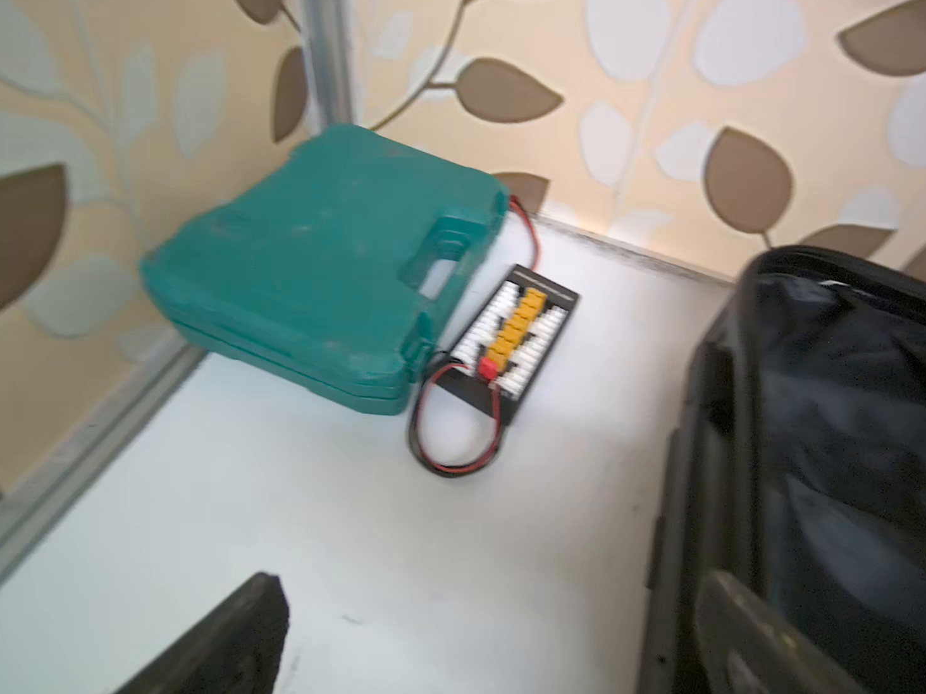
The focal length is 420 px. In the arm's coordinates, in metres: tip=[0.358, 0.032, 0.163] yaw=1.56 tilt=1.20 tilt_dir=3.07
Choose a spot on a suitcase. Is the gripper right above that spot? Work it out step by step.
Suitcase: pixel (285, 280)
Spot straight below the gripper: (438, 683)
Error right in the image ≈ -0.121 m
Error up in the image ≈ 0.192 m
Image right, in the arm's axes = (cos(yaw), sin(yaw)) = (cos(1.56), sin(1.56)) = (0.011, 1.000)
Image up, in the arm's axes = (-sin(yaw), cos(yaw)) = (-1.000, 0.011)
Move = error right × image right + error up × image up = -0.121 × (0.011, 1.000) + 0.192 × (-1.000, 0.011) = (-0.193, -0.119) m
Goal = tip + move = (0.358, 0.032) + (-0.193, -0.119) = (0.165, -0.087) m
Length of the move = √((-0.193)² + (-0.119)²) = 0.227 m
Lined up (within 0.02 m)? 0.227 ≥ 0.02, so no
